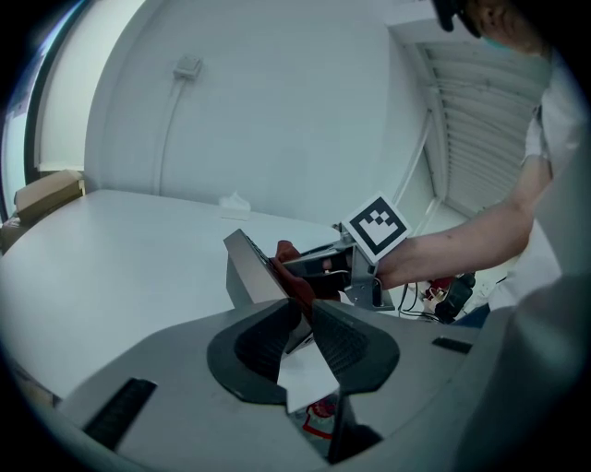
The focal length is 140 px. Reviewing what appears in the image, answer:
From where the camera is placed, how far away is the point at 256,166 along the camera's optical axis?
562mm

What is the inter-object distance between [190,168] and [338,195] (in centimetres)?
83.1

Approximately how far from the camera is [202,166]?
457 millimetres

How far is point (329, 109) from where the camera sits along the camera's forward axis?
55.2cm

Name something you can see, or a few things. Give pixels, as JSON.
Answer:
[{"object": "red cloth", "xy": [292, 279]}]

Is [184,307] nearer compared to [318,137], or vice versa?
[184,307]

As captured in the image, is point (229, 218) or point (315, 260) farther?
point (229, 218)

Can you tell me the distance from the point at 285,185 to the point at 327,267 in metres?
0.582

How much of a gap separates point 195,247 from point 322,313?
12.58 inches

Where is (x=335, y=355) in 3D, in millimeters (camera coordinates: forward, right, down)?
(71, 24, 78)

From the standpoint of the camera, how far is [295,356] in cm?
18.7

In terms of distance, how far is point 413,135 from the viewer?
1.000 m

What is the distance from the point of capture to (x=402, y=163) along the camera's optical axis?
43.95 inches

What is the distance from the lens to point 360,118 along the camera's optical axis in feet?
2.140

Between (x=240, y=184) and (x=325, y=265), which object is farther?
(x=240, y=184)

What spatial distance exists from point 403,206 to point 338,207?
5.204ft

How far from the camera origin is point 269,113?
46.4 cm

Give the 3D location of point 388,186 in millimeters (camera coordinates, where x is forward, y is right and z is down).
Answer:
(1166, 868, -459)
